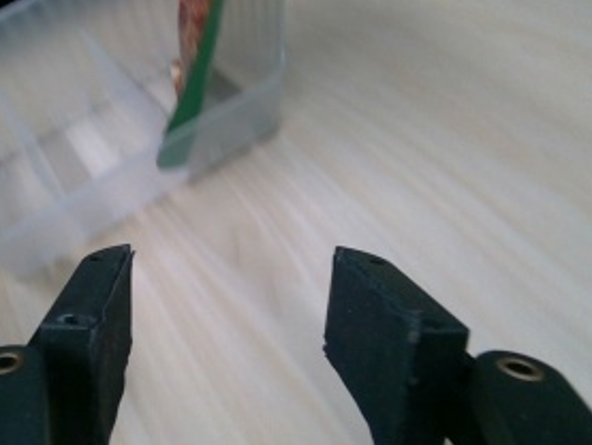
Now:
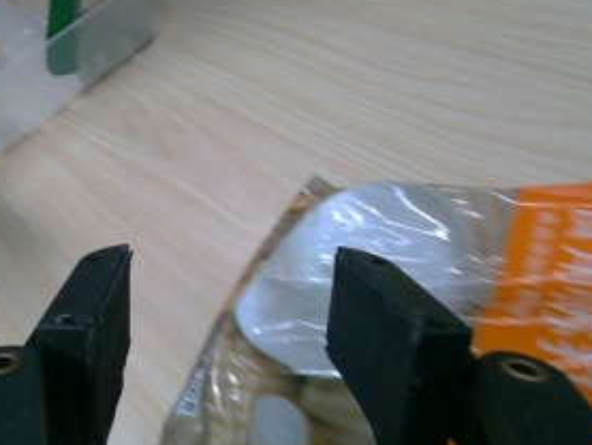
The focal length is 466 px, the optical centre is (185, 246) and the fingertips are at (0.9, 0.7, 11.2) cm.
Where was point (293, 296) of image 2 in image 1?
out of view
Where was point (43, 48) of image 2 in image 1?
[158, 146]
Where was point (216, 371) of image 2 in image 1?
out of view
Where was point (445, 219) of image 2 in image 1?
out of view
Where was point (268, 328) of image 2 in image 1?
out of view
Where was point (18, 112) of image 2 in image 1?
[114, 203]
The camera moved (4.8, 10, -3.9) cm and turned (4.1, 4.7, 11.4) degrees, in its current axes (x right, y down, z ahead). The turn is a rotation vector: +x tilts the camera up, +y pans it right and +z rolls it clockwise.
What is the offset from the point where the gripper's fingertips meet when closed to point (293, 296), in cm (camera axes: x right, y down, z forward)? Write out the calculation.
Same point in image 1: out of view, so can't triangulate
Estimated depth ≈ 17.5 cm
Right of the camera = (x − centre x) × depth / focal length = (293 − 185) × 17.5 / 466 = 4.1 cm
Down from the camera = (y − centre y) × depth / focal length = (296 − 246) × 17.5 / 466 = 1.9 cm
From the fingertips = (right, down, depth) − fingertips = (4.1, 1.9, 17.5) − (0.9, 0.7, 11.2) = (3.2, 1.2, 6.3) cm
Between the fingers? no
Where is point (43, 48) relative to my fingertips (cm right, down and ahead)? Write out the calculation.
Same point in image 1: (158, 146)
Lens distortion: small
Without the rotation = (158, 146) rotated by (-4.1, -4.7, -11.4) degrees = (104, 190)
Disparity in y = 190 − 48 = 142 px
Pixels from centre = 190 − 246 = -56 px
Depth = (focal length × move down − pixels from centre × move ahead) / disparity = (466 × 10 − (-56) × (-3.9)) / 142 = (4660 − 218.4) / 142 = 4441.6 / 142 = 31.3 cm
Right of the camera = (x − centre x) × depth / focal length = (43 − 185) × 31.3 / 466 = -9.5 cm
Down from the camera = (y − centre y) × depth / focal length = (48 − 246) × 31.3 / 466 = -13.3 cm
From the fingertips = (right, down, depth) − fingertips = (-9.5, -13.3, 31.3) − (0.9, 0.7, 11.2) = (-10.4, -14.0, 20.1) cm
Between the fingers? no
